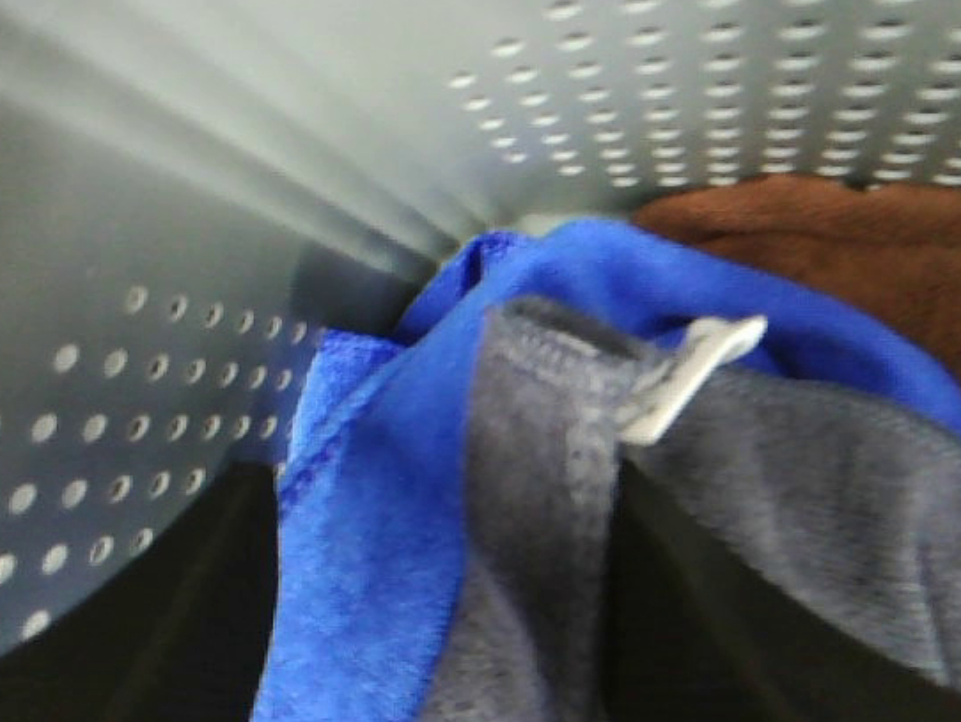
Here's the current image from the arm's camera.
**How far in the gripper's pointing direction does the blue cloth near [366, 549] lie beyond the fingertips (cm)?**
1.8 centimeters.

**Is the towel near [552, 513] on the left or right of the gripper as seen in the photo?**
Right.

